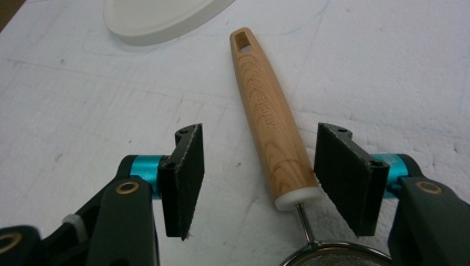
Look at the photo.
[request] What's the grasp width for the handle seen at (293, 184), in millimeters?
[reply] Approx. 22 millimeters
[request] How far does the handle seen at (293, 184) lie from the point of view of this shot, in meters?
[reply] Approx. 0.105 meters
